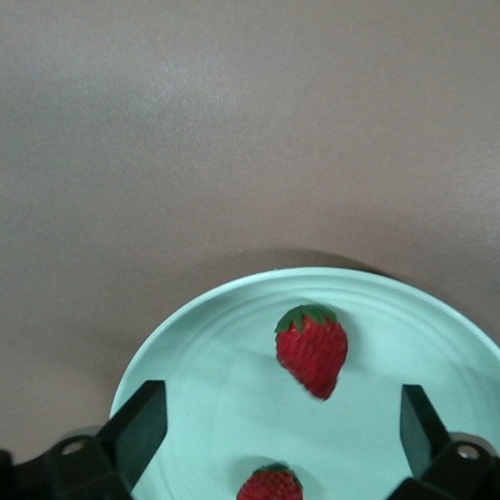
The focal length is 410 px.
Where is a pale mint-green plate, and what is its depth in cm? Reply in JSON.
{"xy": [240, 414], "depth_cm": 20.1}
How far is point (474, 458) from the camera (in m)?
0.102
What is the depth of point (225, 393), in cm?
19.9
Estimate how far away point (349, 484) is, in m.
0.203
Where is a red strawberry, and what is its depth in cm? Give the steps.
Pixel: (311, 341)
Edge pixels: (283, 316), (340, 370)
Apparent size = √((340 − 283)² + (370 − 316)²) = 79 px
Actual size ≈ 3.4 cm
Depth = focal length × actual size / apparent size = 410 × 3.4 / 79 = 17.6 cm
